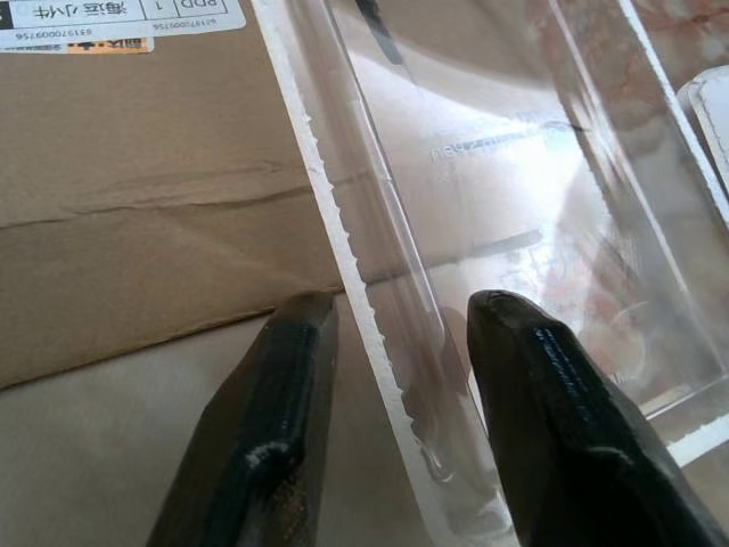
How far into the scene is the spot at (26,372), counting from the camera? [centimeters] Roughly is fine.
about 10 cm
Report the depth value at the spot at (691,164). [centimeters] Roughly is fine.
about 16 cm
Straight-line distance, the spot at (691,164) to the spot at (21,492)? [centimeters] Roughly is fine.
about 21 cm
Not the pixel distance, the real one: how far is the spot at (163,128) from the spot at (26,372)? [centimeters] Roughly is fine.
about 7 cm
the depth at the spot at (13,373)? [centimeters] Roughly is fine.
about 10 cm
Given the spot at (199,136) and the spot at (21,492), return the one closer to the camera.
the spot at (21,492)
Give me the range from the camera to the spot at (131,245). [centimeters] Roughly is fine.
about 11 cm
